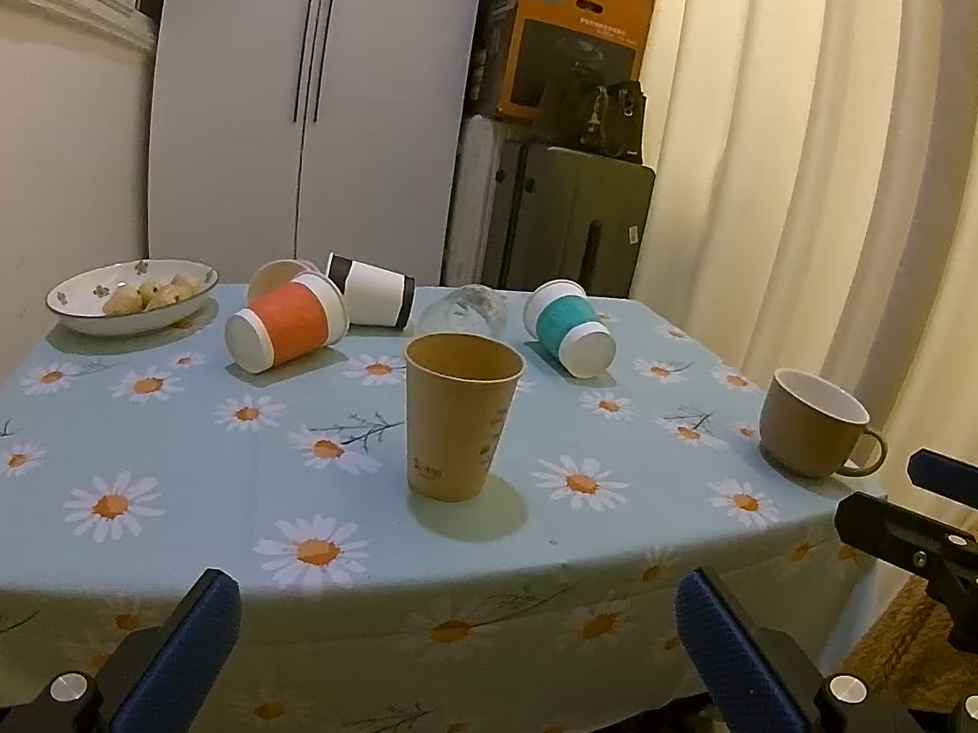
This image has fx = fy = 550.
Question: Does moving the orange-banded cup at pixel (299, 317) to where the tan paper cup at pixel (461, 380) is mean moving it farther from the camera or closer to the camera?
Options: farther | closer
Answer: closer

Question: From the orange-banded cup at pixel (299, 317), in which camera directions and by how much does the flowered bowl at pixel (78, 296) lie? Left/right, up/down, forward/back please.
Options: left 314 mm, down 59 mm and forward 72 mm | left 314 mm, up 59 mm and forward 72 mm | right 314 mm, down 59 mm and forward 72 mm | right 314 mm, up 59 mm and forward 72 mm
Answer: left 314 mm, up 59 mm and forward 72 mm

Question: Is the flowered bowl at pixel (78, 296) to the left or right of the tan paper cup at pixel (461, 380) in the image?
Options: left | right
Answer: left

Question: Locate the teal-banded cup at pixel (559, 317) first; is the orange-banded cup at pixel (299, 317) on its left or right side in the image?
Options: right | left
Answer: left

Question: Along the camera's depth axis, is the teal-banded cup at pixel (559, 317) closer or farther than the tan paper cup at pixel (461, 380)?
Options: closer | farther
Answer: farther

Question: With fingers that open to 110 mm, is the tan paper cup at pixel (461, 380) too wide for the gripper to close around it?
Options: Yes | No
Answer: No

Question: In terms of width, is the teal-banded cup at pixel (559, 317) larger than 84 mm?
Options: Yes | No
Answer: No

